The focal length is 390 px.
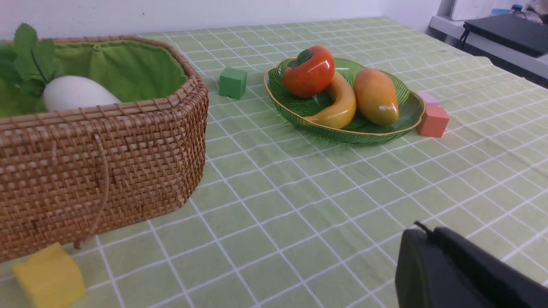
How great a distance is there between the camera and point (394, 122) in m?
0.587

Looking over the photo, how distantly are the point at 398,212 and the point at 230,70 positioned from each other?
13.68 inches

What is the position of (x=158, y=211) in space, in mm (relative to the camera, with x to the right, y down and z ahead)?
(-119, 54, 390)

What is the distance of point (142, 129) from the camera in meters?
0.323

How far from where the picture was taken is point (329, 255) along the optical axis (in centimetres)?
39.1

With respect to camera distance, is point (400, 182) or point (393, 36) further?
point (393, 36)

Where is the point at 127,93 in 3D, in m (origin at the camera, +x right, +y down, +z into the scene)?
(-0.174, -0.076, 0.453)

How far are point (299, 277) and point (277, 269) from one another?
0.074 feet

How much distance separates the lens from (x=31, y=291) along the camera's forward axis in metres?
0.278

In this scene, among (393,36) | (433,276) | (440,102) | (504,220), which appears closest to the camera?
(433,276)

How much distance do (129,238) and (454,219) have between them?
1.209 ft

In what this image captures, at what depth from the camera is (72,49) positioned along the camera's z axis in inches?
15.80

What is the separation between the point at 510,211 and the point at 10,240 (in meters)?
0.548

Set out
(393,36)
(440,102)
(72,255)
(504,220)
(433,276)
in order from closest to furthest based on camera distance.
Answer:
(433,276) < (72,255) < (504,220) < (440,102) < (393,36)

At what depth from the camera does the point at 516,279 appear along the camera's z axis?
3.42 inches

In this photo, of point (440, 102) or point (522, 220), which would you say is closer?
point (522, 220)

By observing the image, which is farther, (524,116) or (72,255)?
(524,116)

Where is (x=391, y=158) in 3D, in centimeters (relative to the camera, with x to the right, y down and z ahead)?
(16.6, 0.0, 56.2)

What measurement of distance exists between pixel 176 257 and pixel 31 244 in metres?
0.121

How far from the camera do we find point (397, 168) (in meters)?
0.543

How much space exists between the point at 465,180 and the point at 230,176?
0.328 m

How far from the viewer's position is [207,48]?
78.7 centimetres

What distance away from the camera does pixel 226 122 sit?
0.572 m
